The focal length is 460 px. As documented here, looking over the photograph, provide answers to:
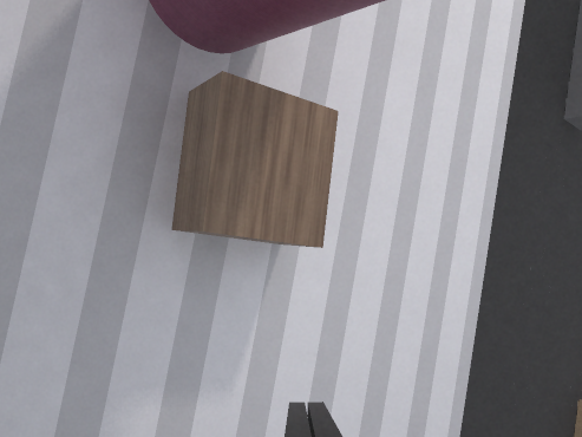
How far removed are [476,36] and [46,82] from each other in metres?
0.259

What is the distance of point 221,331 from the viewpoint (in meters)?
0.205

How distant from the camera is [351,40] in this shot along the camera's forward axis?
0.815 ft

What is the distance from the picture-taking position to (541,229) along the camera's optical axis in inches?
62.33

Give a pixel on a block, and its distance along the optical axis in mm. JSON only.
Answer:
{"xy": [254, 163], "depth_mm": 178}

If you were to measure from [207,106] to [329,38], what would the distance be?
94 millimetres

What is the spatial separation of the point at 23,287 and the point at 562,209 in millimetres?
1824

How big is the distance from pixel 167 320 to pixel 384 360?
0.132m

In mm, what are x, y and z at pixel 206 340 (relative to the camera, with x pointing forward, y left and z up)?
(201, 37, -54)

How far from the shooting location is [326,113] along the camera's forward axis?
19.8cm

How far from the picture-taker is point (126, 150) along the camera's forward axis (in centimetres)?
18.2

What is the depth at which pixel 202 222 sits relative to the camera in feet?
0.548

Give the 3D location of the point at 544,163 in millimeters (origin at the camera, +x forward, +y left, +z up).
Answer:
(1592, -843, 181)

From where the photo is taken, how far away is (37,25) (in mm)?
165

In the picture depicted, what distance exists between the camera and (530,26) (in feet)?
5.041
